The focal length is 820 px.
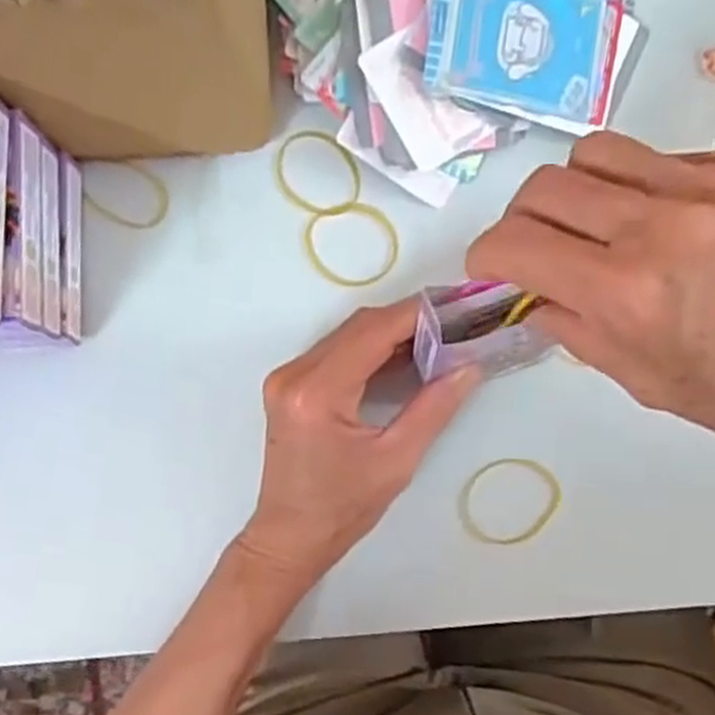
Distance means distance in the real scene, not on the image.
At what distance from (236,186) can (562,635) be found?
33.2 centimetres

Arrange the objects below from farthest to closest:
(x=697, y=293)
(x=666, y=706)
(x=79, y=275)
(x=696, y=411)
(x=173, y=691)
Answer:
(x=666, y=706) > (x=79, y=275) > (x=173, y=691) > (x=696, y=411) > (x=697, y=293)

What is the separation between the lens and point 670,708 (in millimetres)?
470

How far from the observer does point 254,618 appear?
1.113 feet

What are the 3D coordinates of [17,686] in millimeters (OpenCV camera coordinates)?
(-438, 425, 1008)

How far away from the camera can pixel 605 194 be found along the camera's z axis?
0.783 feet

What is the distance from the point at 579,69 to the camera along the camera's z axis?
418 mm

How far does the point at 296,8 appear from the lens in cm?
40.7

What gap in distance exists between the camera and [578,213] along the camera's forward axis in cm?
24.0

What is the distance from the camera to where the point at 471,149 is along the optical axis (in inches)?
16.26

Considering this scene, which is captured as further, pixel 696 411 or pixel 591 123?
pixel 591 123

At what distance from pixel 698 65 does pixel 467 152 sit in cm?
12.5

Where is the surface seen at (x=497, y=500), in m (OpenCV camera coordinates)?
(0.069, 0.071, 0.399)

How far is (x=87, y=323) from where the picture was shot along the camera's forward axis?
1.341 ft

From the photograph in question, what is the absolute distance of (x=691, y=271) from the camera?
0.22 meters

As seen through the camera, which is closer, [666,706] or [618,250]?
[618,250]

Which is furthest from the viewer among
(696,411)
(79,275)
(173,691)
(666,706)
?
(666,706)

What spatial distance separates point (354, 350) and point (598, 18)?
0.724 feet

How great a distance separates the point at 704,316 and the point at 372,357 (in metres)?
0.14

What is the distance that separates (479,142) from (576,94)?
5.4cm

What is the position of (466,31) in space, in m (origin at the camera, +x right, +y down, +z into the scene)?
(0.051, -0.153, 0.402)

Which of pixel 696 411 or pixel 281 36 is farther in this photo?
pixel 281 36

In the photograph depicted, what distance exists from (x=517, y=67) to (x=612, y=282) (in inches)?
8.64
